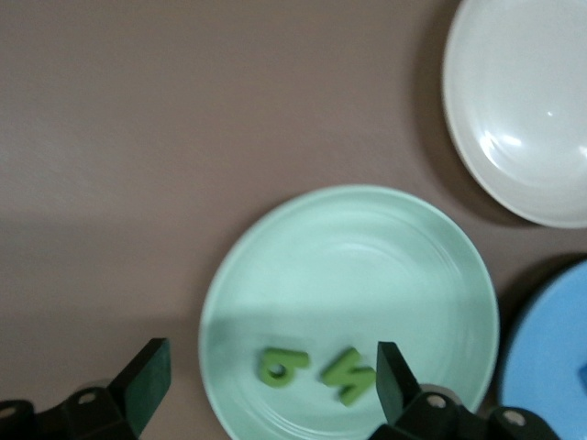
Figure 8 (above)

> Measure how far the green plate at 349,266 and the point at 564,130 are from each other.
approximately 19.2 cm
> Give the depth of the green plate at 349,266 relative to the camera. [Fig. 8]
approximately 24.5 cm
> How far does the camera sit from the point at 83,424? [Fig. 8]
approximately 9.0 cm
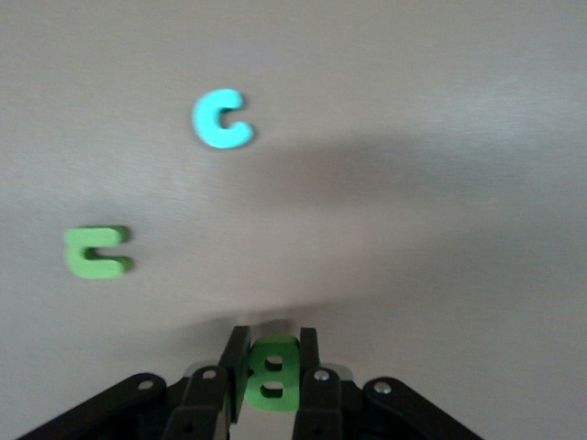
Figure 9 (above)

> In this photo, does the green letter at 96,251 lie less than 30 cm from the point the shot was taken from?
yes
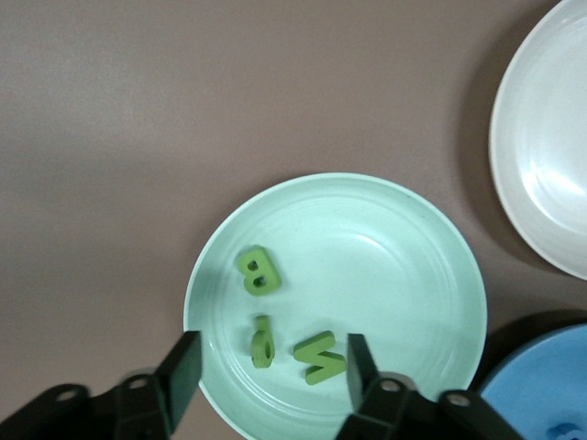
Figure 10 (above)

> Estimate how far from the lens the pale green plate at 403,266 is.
approximately 24.7 cm
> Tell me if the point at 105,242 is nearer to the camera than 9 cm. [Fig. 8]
no
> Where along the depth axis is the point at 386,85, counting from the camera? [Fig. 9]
approximately 16.0 cm
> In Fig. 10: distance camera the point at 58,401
approximately 10.0 cm
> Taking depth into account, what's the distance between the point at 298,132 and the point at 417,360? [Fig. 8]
approximately 18.3 cm
